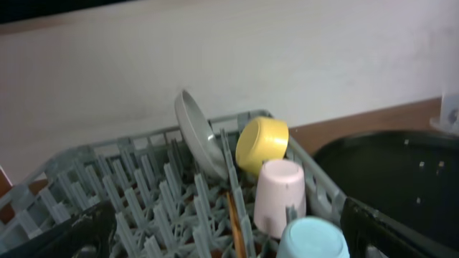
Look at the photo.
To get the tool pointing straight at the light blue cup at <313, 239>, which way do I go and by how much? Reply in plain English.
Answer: For a straight-on approach to the light blue cup at <313, 239>, shift the end effector 2.8 in to the right and 3.9 in down.
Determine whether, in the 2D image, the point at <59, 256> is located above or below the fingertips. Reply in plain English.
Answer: In the 2D image, the point at <59, 256> is below the fingertips.
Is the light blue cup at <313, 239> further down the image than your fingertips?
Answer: Yes.
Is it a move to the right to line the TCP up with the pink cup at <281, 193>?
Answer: Yes.
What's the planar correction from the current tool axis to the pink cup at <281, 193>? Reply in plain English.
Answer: In the gripper frame, pointing the fingers straight at the pink cup at <281, 193> calls for a shift of 2.5 in to the right and 4.9 in down.
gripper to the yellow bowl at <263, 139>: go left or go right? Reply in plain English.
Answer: Relative to my fingers, the yellow bowl is on my right.
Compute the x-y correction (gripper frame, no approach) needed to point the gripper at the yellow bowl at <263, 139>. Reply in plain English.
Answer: The in-plane displacement from the gripper axis to the yellow bowl at <263, 139> amounts to 2.2 in to the right and 4.4 in down.
